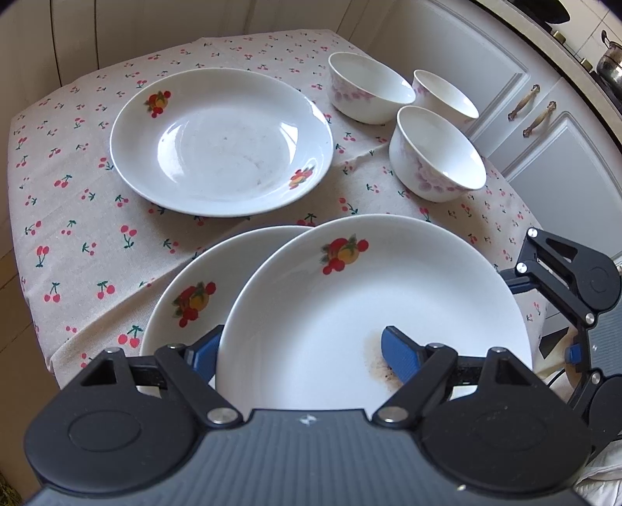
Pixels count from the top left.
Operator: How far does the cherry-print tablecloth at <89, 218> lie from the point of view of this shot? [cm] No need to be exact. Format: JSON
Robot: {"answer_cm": 17}
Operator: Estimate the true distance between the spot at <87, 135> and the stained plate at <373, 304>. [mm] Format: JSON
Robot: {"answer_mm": 285}
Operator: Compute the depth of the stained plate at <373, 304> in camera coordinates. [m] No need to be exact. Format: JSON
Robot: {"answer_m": 0.17}
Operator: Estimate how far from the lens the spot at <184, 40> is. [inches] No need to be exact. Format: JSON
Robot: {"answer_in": 19}
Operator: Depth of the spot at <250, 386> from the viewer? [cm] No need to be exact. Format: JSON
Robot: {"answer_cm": 13}
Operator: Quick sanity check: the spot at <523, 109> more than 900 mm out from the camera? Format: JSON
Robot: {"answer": false}
